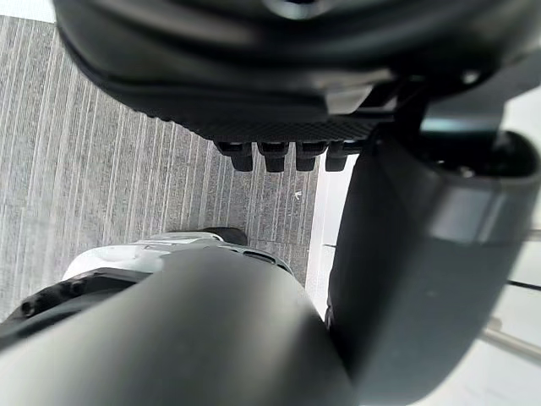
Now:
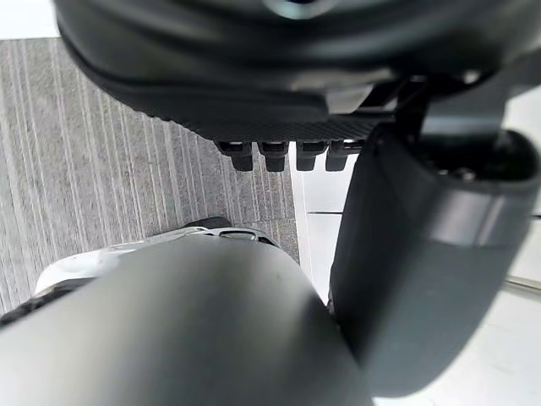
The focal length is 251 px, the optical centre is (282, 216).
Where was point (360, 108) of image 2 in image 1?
on the gripper
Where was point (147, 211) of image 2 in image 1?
[173, 206]
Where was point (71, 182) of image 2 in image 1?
[113, 164]
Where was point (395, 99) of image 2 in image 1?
on the gripper
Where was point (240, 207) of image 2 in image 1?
[259, 224]
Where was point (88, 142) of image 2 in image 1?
[139, 133]
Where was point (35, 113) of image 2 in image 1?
[100, 98]
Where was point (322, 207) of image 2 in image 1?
hidden
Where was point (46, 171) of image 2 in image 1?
[94, 150]
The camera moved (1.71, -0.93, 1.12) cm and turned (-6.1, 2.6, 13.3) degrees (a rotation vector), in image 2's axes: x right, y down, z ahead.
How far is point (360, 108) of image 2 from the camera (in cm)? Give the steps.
In image 1: it moves with the camera, so can't triangulate
Estimated depth ≈ 5.8 cm
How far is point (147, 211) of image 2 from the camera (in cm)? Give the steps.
In image 1: (173, 206)
Lens distortion: small
With the camera's turn undone = (173, 206) rotated by (6.1, -2.6, -13.3) degrees = (156, 206)
Disparity in x = 156 − 147 = 9 px, too small to triangulate
Estimated depth ≈ 57.9 cm
